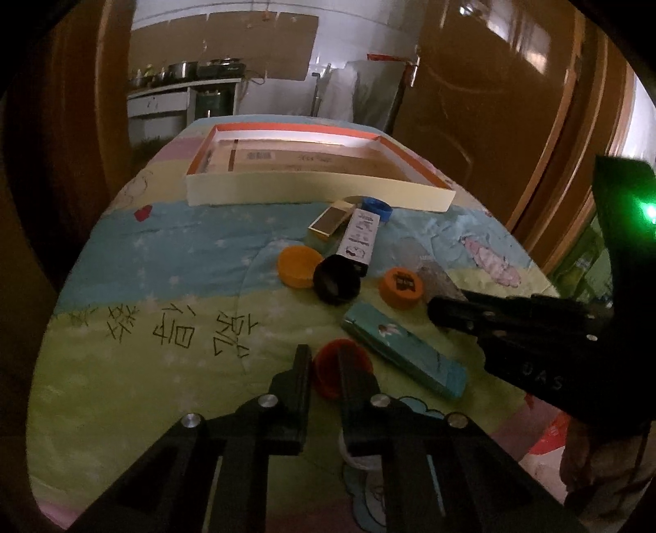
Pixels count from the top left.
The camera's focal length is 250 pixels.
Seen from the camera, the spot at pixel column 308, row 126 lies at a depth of 366mm.
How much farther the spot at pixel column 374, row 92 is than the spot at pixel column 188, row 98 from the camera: 211mm.
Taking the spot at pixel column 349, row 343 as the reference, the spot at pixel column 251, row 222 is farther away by 78mm.
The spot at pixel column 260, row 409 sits 73mm from the camera.
